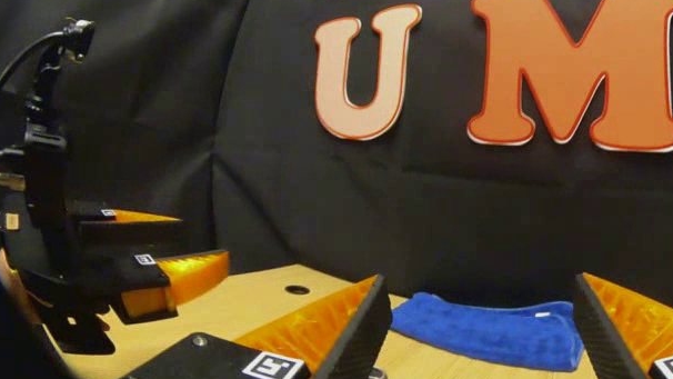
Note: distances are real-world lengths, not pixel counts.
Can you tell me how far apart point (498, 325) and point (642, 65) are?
1.686 feet

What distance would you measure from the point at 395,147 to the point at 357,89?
0.169 m

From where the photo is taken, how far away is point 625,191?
0.376 m

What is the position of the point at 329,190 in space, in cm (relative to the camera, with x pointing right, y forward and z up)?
(-1.6, 78.9, -0.3)

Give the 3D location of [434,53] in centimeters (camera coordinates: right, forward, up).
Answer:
(16.1, 56.7, 26.7)

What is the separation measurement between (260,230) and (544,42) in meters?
0.813

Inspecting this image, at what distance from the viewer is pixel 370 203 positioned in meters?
0.715

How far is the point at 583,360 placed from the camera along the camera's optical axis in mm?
384

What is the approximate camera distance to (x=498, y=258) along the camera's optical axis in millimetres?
549

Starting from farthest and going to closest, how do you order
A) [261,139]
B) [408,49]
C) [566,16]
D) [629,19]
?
[261,139]
[408,49]
[566,16]
[629,19]

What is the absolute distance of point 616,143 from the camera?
36.8 centimetres

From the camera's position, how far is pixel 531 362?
1.323 feet

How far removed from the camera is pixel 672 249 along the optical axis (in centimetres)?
33.7

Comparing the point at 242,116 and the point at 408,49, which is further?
the point at 242,116

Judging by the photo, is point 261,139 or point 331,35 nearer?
point 331,35

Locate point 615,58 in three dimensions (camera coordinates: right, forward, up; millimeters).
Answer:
(371, 347, 200)

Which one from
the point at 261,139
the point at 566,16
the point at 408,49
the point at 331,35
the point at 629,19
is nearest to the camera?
the point at 629,19

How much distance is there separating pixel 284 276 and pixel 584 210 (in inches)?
24.99

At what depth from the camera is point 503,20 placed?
0.463 meters

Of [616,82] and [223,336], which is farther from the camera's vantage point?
[223,336]

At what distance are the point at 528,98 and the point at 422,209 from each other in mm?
288

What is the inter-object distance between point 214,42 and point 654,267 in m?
1.251

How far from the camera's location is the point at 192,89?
98.6 centimetres
